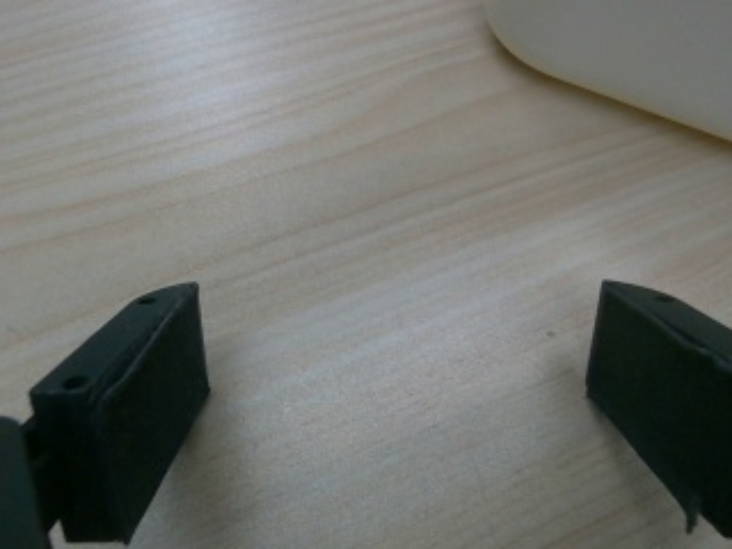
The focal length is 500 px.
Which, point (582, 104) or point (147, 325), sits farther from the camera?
point (582, 104)

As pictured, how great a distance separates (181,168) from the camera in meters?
0.131

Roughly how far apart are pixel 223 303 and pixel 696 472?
0.301 ft

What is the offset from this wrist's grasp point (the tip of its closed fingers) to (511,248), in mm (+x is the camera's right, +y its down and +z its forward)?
(27, -14, 7)

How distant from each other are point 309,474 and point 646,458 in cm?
5.8

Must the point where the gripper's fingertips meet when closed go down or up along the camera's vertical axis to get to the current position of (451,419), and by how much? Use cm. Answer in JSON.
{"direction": "down", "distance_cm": 2.2}

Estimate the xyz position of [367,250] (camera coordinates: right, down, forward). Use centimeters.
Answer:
(0.0, -0.6, 12.0)

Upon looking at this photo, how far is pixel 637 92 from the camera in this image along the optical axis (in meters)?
0.141

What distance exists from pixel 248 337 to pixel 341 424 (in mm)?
28

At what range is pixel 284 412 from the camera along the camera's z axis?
10.0 centimetres

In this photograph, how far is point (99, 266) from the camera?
0.116 meters

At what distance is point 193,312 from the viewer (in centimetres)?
8.2

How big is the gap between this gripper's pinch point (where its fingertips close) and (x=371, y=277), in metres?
0.010

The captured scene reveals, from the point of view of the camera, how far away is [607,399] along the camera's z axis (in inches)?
3.59

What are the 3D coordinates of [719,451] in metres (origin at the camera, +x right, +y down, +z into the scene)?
(0.047, 0.023, 0.066)

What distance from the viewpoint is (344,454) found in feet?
0.317

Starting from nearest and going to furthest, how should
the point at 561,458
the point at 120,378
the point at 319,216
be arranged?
the point at 120,378
the point at 561,458
the point at 319,216

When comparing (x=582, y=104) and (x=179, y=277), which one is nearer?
(x=179, y=277)

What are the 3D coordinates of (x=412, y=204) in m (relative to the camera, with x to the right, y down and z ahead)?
(0.012, -0.018, 0.127)

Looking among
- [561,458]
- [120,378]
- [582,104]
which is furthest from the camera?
[582,104]

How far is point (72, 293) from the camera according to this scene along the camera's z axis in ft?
0.368

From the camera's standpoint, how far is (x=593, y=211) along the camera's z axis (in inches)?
4.99

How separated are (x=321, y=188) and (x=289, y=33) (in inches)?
2.56

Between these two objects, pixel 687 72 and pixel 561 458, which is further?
pixel 687 72

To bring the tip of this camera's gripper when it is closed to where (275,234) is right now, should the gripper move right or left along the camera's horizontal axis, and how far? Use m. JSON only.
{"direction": "left", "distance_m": 0.030}

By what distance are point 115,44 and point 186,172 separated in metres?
0.061
